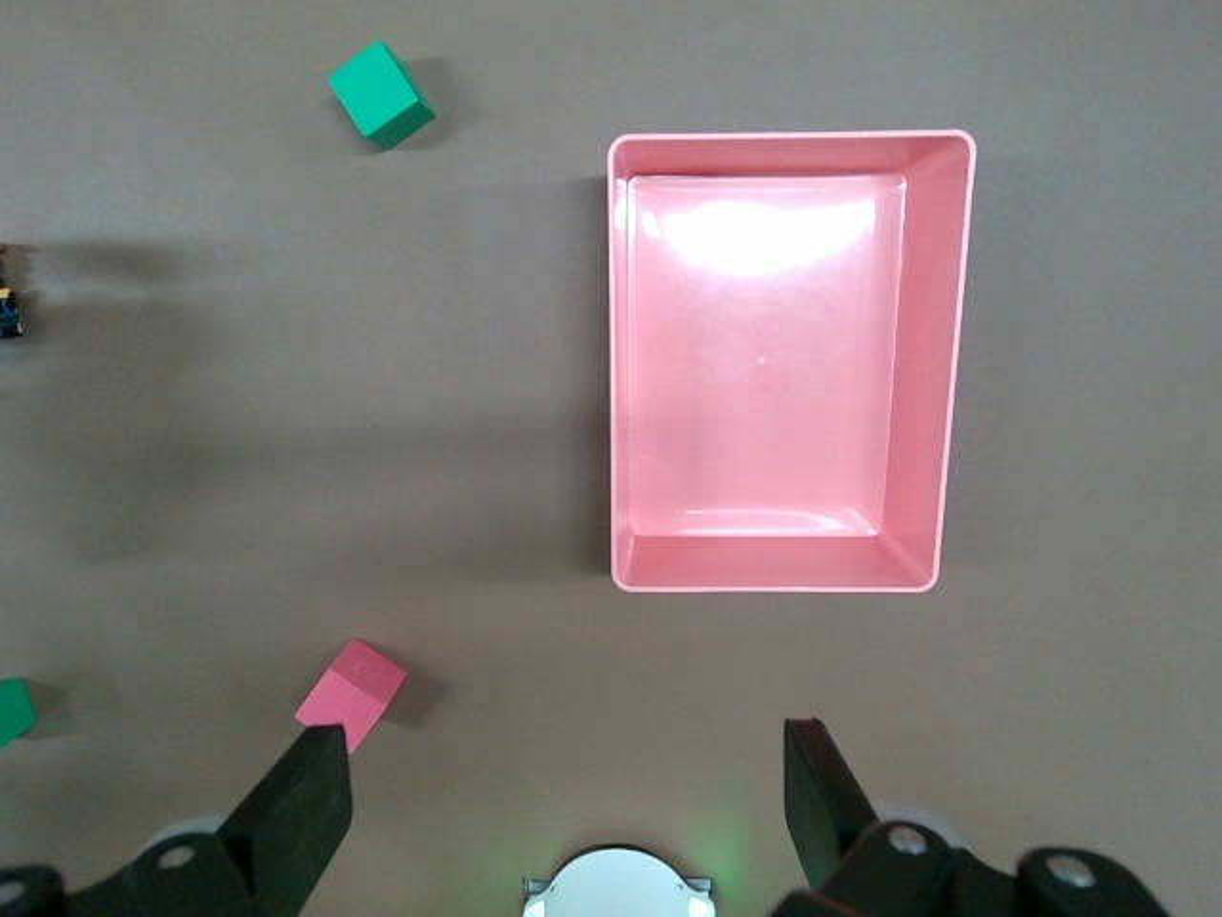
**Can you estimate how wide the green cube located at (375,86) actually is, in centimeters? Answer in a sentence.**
Width-wise, the green cube located at (375,86) comes in at 5.2 cm.

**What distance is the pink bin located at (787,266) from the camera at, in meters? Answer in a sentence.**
The depth of the pink bin located at (787,266) is 0.590 m.

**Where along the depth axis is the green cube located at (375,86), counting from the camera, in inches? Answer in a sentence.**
The range from the camera to the green cube located at (375,86) is 20.8 in.

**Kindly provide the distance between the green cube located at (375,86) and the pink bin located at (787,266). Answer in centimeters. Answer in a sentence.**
Going straight from the green cube located at (375,86) to the pink bin located at (787,266) covers 33.6 cm.

